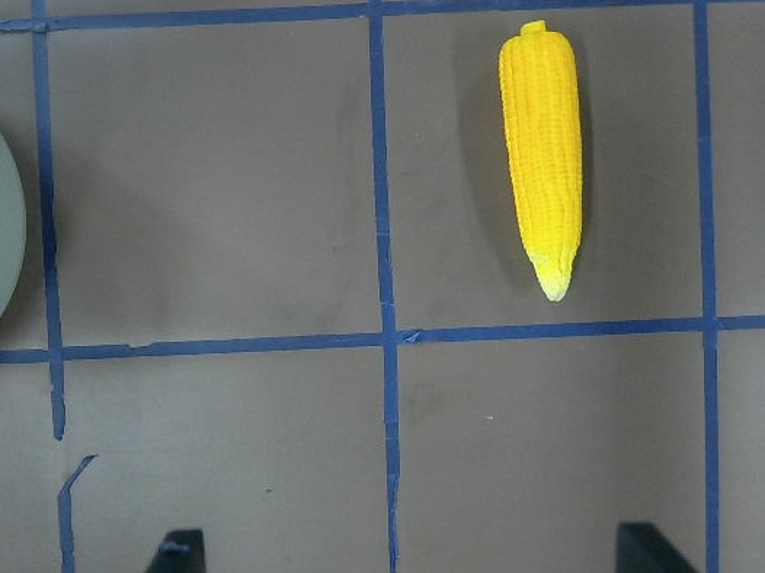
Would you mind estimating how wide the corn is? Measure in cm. 4.8
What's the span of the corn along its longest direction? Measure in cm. 18.9
